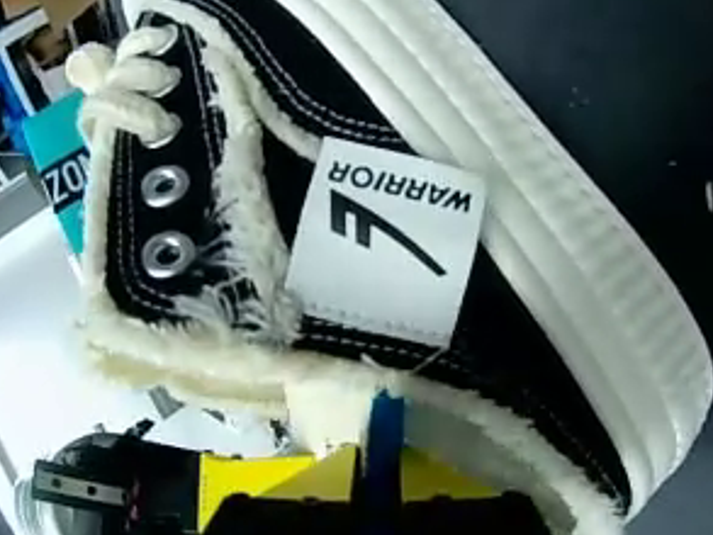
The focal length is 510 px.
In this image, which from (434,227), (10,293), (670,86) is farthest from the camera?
(10,293)

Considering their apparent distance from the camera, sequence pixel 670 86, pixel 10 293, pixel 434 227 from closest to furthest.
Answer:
pixel 670 86, pixel 434 227, pixel 10 293

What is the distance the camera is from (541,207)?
10.4 centimetres

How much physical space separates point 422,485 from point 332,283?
45 millimetres

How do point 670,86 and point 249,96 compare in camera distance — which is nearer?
point 670,86

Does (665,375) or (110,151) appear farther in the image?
(110,151)

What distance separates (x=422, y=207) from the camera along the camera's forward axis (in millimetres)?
107

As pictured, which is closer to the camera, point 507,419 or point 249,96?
point 507,419

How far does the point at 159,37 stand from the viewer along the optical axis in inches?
5.07

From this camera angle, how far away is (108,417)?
305.4cm

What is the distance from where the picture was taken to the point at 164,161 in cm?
11.7

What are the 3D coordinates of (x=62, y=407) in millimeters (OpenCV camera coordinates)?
(-2025, 974, 3012)

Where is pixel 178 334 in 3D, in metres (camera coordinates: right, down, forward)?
(-0.035, 0.013, 0.096)

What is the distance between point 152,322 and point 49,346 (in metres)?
3.771

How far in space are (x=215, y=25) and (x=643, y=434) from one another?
14.3 centimetres

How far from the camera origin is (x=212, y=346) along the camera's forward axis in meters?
0.097

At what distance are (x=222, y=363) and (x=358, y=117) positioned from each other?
62 mm

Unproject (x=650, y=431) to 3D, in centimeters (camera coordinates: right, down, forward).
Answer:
(6.3, 3.6, 9.3)

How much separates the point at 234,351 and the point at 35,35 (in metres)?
3.244

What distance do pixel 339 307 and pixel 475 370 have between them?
31 millimetres

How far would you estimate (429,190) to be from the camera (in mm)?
107

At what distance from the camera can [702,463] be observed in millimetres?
122

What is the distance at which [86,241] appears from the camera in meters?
0.105
